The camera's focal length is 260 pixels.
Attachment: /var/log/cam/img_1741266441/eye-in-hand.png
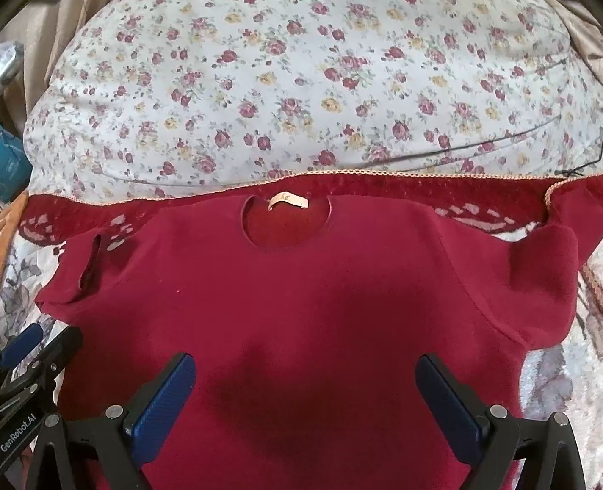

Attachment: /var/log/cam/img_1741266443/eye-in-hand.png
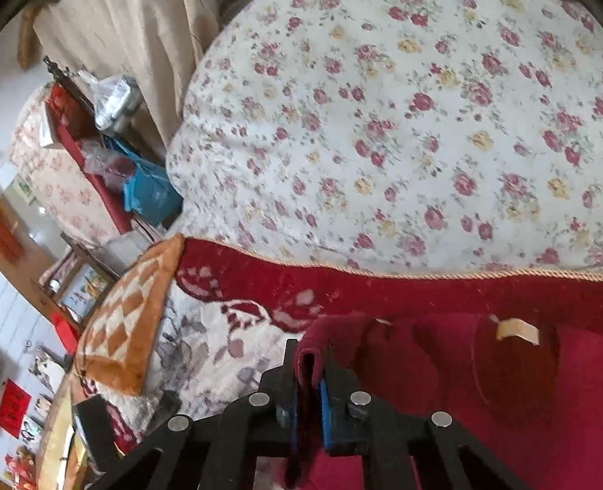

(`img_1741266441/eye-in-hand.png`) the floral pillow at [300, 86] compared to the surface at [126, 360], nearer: surface at [126, 360]
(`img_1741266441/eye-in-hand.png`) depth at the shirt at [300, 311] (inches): 7
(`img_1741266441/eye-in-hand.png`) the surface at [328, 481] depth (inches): 4
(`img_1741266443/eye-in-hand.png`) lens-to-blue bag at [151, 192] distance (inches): 33
